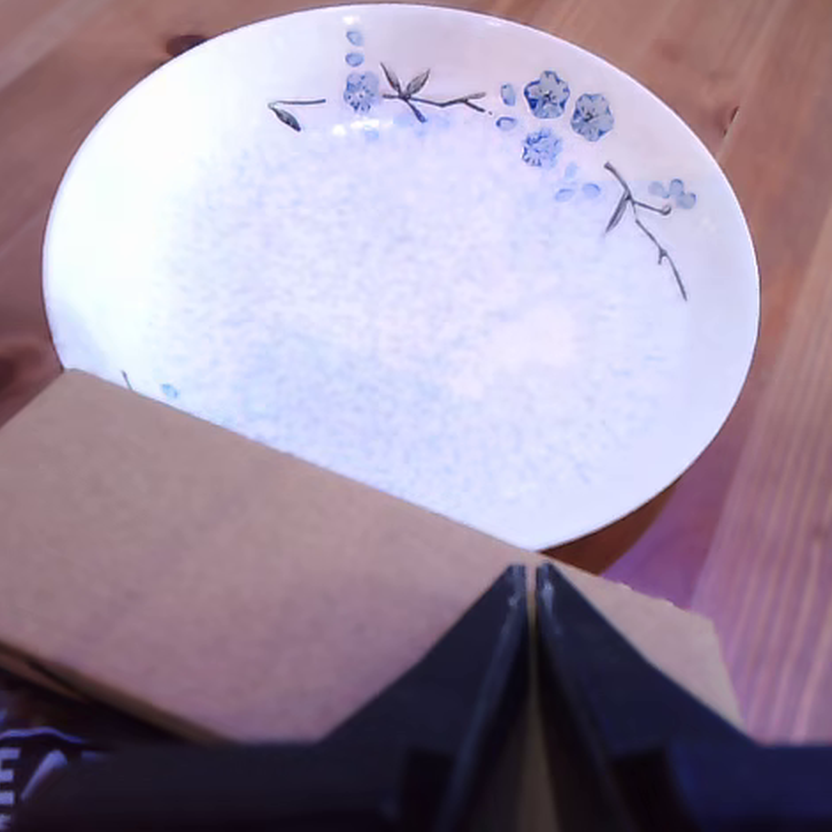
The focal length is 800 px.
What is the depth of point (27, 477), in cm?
12.7
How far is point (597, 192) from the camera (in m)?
0.272
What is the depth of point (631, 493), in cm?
19.6
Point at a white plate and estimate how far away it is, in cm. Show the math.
Location: (376, 291)
Endpoints: (103, 119), (744, 374)
Apparent span = √((744 - 103)² + (374 - 119)²) = 690 px
True span ≈ 19.4 cm
Distance from the camera = focal length × true span / apparent span = 800 × 19.4 / 690 = 22.5 cm
